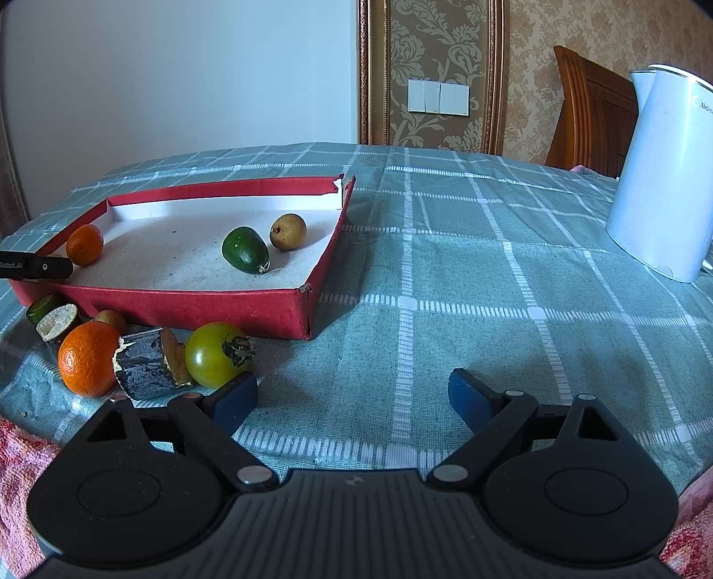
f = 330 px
Depth check: which is nearer the camera, the spot at pixel <138, 77> or the spot at pixel <501, 262>?
A: the spot at pixel <138, 77> B: the spot at pixel <501, 262>
B: the spot at pixel <501, 262>
Does the spot at pixel <456, 350> appear deeper in the image than the spot at pixel <188, 371>?
A: Yes B: No
A: Yes
Estimate the distance between the camera and the spot at pixel <405, 132>.
A: 0.30 m B: 0.80 m C: 0.49 m
B: 0.80 m
If I drew a straight line from the spot at pixel <138, 77> to the spot at pixel <374, 419>, how long would it be?
A: 2.00 m B: 1.06 m C: 3.77 m
B: 1.06 m
nearer the camera? the spot at pixel <374, 419> or the spot at pixel <495, 252>
A: the spot at pixel <495, 252> B: the spot at pixel <374, 419>
B: the spot at pixel <374, 419>
What's the as-the-crow-flies distance from the spot at pixel <495, 252> to the spot at pixel <456, 350>?
A: 0.03 m B: 0.06 m C: 0.13 m D: 0.01 m
C: 0.13 m
